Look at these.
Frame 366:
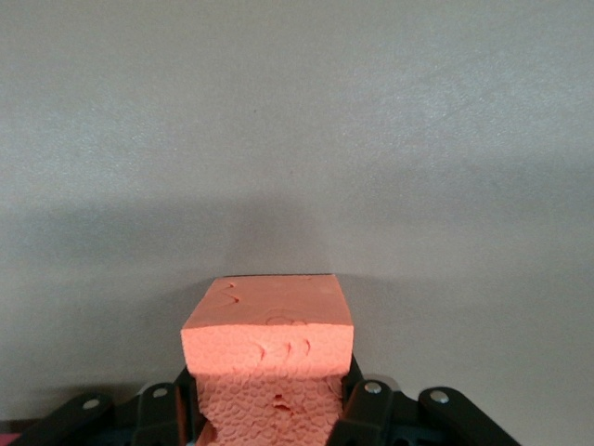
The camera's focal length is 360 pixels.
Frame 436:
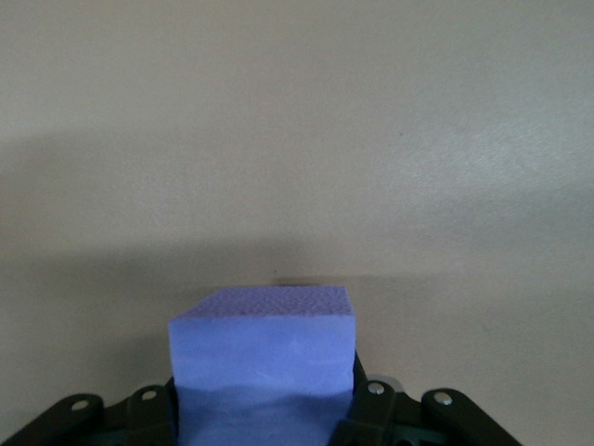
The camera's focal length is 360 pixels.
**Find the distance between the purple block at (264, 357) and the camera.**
11 cm.

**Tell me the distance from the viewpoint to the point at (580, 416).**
20 cm.

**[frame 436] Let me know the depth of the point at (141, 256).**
21 cm.

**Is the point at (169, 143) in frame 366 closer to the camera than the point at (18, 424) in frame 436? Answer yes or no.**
Yes.

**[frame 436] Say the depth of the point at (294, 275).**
21 cm.

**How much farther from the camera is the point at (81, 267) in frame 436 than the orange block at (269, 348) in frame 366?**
10 cm.

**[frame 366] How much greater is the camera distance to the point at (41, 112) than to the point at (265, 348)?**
5 cm.

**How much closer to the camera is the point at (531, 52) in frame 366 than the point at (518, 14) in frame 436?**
3 cm.

